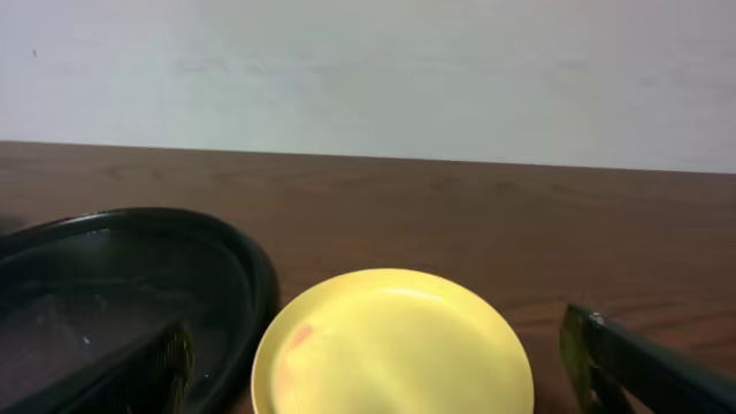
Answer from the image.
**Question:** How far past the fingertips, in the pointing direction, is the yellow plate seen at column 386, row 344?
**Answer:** I'd say 5.8 in.

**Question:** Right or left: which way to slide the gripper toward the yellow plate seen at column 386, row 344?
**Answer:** I'm going with right.

